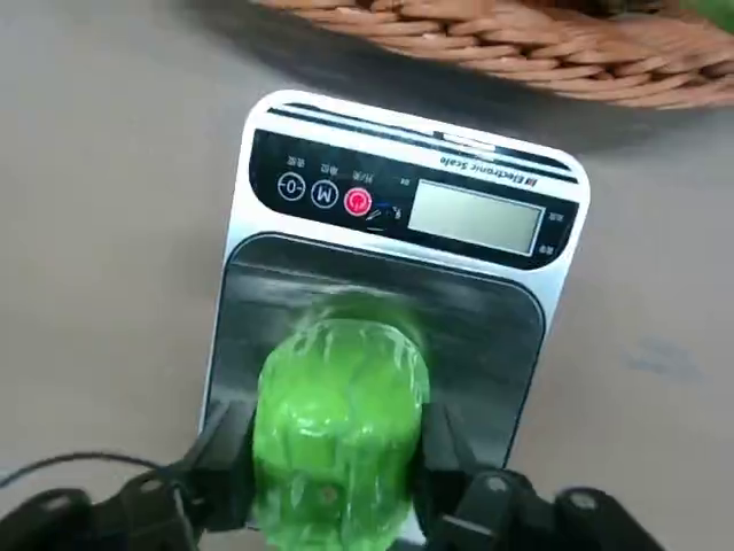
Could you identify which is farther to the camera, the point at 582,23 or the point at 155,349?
the point at 155,349

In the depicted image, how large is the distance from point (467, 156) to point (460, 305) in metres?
0.063

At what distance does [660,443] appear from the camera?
22.8 cm

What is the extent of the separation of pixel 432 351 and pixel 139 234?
15.1 cm

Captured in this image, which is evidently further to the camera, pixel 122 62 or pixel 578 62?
pixel 122 62

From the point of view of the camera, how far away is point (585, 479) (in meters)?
0.233

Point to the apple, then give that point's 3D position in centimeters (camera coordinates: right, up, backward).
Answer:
(338,441), at (-0.8, -3.9, -10.7)

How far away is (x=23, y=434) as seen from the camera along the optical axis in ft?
0.785

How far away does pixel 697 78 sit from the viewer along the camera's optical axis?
0.133m

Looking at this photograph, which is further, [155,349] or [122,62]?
[155,349]

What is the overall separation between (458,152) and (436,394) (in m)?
0.105

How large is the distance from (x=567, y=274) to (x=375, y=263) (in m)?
0.094

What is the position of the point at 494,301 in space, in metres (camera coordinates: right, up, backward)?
(0.053, -0.009, -0.191)

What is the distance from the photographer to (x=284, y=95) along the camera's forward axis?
0.184 metres

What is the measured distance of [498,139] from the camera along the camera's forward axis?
0.598 ft

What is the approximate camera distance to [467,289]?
191mm

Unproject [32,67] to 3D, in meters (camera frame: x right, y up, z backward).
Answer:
(-0.155, 0.098, -0.202)

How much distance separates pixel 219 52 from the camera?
0.198m
